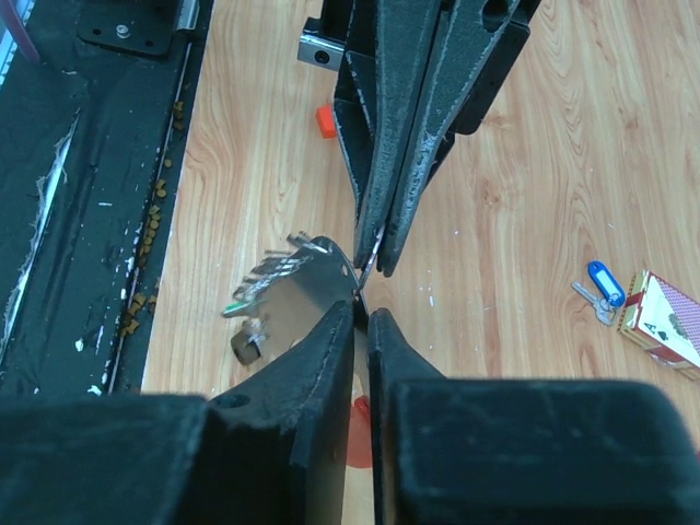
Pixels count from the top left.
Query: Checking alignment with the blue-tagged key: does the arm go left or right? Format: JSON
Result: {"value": "right"}
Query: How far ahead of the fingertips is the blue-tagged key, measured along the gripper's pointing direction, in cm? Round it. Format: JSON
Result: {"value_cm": 19}
